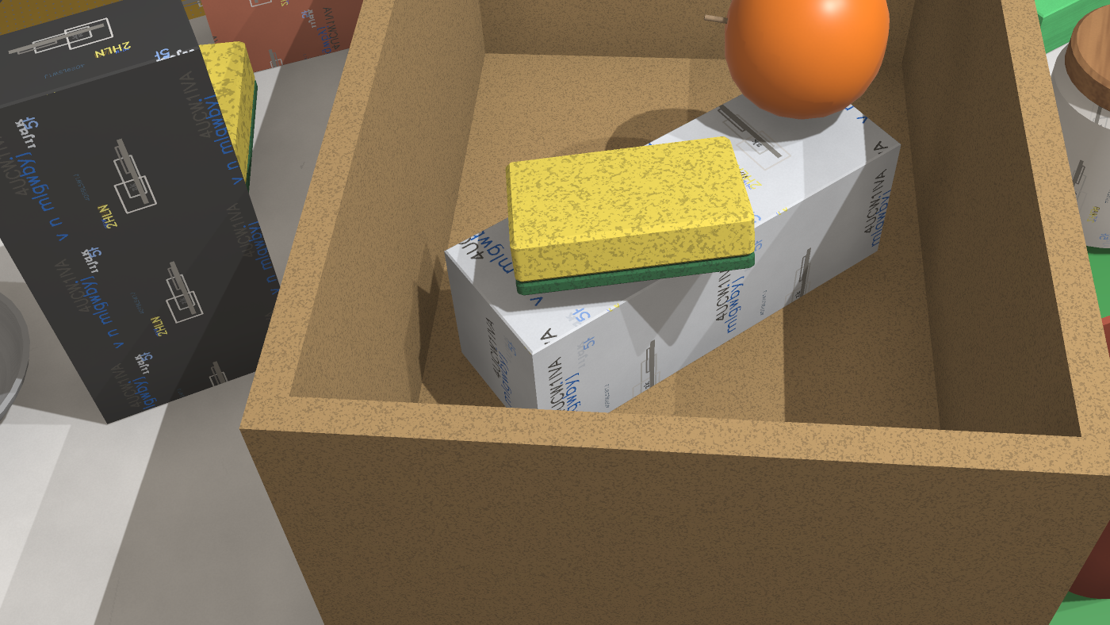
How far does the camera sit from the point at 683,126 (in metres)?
0.594

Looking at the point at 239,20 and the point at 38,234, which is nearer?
the point at 38,234

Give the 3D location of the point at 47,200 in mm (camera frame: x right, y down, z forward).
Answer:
(-194, -43, 495)

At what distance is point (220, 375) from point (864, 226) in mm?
311

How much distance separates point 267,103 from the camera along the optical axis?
2.405 feet

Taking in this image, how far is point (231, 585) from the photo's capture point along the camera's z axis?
0.547 meters

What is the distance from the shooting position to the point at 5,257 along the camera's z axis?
26.37 inches

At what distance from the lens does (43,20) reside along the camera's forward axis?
2202mm

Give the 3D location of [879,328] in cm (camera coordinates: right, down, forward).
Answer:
(15.3, 0.8, 61.0)

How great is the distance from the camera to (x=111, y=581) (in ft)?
1.807

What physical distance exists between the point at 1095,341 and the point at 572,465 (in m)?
0.164

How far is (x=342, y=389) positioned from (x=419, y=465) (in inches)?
2.92

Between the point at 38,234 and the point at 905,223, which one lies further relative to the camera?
the point at 905,223

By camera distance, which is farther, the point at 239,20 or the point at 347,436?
the point at 239,20

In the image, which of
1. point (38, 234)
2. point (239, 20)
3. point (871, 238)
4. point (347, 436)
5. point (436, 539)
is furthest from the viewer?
point (239, 20)

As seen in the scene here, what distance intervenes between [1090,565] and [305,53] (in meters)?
0.497

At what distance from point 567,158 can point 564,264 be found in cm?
6.0

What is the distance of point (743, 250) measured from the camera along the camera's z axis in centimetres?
51.2

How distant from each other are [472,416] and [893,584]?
15.4cm

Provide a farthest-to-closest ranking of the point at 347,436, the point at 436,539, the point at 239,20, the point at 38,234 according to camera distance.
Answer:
the point at 239,20, the point at 38,234, the point at 436,539, the point at 347,436

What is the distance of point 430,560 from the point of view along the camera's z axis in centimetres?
44.7

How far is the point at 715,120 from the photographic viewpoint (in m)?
0.596

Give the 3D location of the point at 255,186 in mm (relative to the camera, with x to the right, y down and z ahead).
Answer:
(-160, -67, 693)
